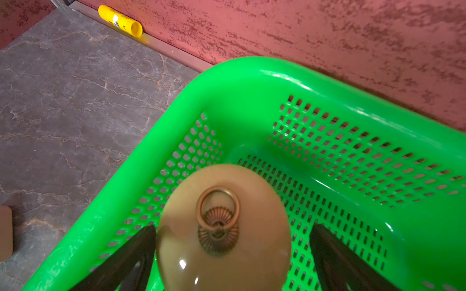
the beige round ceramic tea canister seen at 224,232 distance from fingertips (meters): 0.013
